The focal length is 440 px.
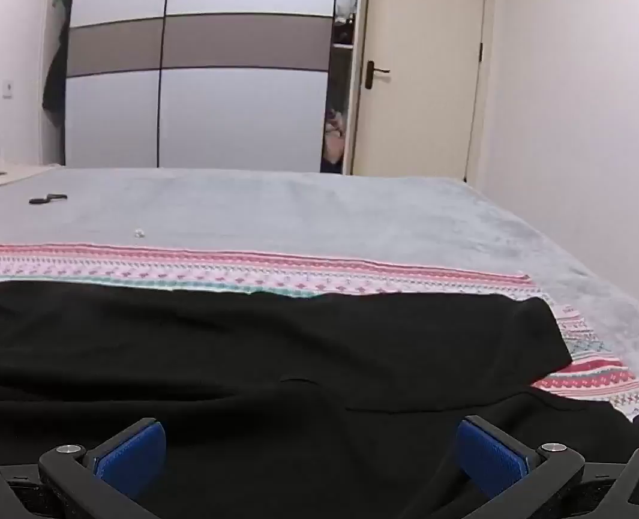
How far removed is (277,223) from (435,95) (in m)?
2.129

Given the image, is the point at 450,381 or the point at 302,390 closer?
the point at 302,390

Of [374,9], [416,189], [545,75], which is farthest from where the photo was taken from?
[374,9]

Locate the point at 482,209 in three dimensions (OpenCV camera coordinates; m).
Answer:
(0.456, -0.147, 1.209)

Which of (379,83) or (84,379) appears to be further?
(379,83)

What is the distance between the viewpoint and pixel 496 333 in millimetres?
509

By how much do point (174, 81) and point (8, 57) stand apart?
0.894 m

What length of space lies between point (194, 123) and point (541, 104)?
5.926 feet

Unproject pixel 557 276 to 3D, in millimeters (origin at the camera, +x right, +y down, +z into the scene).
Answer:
(443, 22, 757)

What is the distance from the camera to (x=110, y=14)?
196.1cm

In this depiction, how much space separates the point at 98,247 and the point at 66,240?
0.104 meters

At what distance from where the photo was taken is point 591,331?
0.539m

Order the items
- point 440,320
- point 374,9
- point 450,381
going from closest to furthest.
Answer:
point 450,381 → point 440,320 → point 374,9

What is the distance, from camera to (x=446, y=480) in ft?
0.900

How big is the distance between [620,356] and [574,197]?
1.561 metres

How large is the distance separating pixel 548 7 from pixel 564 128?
74.0 cm

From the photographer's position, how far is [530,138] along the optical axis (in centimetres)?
219.6

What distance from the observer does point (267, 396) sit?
33.2 centimetres

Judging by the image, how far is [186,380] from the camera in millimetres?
383

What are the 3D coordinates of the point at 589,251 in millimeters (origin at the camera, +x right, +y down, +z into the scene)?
(1136, -60, 1659)

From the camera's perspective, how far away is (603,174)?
157.3cm

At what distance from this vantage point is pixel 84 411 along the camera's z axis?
12.56 inches

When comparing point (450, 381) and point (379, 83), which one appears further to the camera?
point (379, 83)
